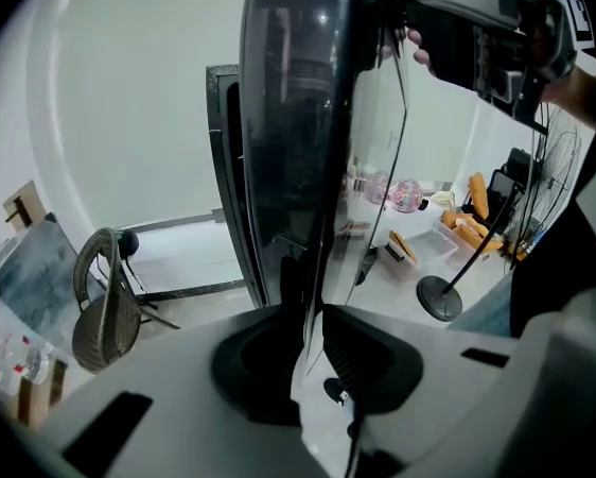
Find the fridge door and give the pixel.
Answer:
(292,118)

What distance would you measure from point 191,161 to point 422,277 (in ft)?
5.64

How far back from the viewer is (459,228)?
1.04 m

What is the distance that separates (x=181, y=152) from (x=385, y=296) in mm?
1468

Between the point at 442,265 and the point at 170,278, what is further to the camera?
the point at 442,265

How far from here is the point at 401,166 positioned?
1049 millimetres

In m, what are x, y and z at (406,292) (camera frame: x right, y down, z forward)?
(0.770, 0.397, 0.972)

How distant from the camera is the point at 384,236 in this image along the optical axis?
114.0 centimetres

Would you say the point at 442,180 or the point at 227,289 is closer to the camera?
the point at 227,289

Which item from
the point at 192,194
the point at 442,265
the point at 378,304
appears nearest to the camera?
the point at 192,194

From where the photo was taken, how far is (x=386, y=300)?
951 millimetres

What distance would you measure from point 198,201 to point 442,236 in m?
1.87

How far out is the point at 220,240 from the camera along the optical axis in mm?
875

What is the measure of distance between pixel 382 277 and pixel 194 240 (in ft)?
4.17

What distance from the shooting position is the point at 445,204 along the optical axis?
1264mm

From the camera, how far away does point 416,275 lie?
988 mm

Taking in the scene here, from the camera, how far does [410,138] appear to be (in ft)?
2.96

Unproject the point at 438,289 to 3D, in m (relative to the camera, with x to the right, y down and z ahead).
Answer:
(1.025, 0.391, 0.905)
